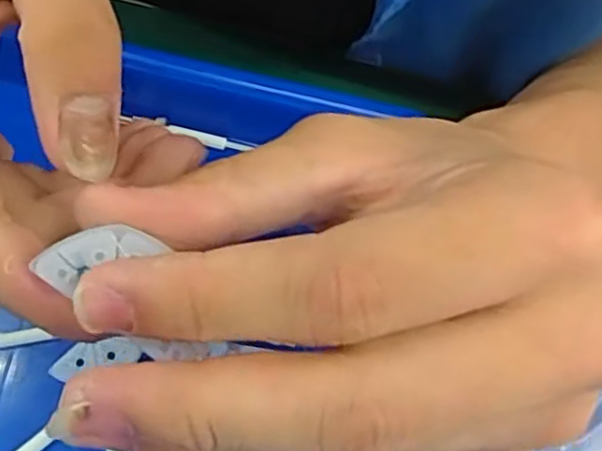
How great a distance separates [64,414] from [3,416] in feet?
0.46

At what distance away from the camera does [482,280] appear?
5.38 inches

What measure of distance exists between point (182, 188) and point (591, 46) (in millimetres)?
188

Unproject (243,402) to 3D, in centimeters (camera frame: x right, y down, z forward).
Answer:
(-1.1, 3.0, 12.4)

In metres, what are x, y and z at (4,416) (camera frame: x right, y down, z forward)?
(-0.107, 0.069, 0.244)

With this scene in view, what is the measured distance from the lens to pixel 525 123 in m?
0.22

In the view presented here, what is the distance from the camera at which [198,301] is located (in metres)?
0.12

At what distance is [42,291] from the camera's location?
13.9 centimetres

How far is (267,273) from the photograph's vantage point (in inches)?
4.97

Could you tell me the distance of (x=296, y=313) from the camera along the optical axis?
0.414ft

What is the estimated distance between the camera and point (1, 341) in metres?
0.25

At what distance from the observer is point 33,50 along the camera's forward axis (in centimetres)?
14.0

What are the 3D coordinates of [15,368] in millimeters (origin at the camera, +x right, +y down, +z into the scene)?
(-105, 53, 249)

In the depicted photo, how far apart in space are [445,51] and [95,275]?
225mm

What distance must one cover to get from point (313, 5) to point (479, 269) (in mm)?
192

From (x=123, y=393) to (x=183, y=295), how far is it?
20 millimetres

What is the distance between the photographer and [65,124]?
0.464 ft
